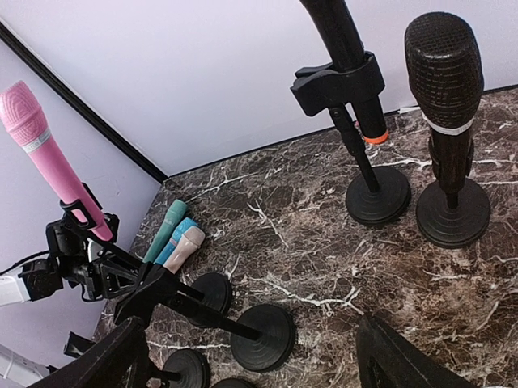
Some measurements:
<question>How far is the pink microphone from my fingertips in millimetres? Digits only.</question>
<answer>276</answer>
